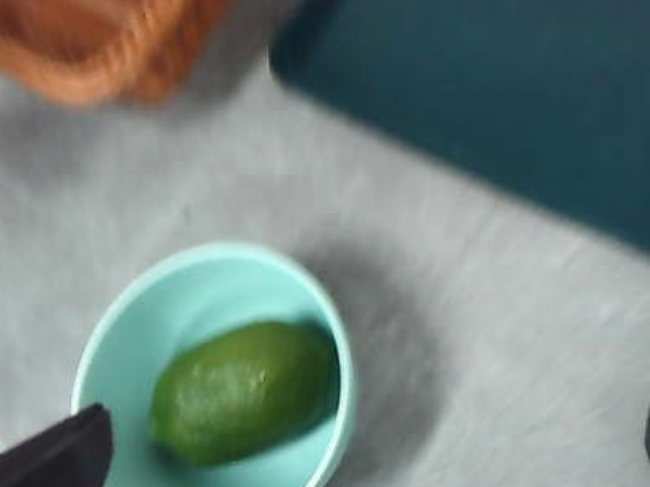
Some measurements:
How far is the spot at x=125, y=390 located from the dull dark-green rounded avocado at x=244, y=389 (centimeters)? 6.3 cm
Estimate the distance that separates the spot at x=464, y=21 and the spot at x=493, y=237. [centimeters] 11.8 cm
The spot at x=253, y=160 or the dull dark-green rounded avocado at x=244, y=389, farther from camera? The spot at x=253, y=160
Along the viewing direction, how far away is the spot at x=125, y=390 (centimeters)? 32.2 cm
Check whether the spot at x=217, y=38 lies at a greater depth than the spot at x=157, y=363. Yes
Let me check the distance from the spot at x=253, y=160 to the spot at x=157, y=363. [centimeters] 11.8 cm
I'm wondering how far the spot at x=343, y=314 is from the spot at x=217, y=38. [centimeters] 18.9 cm
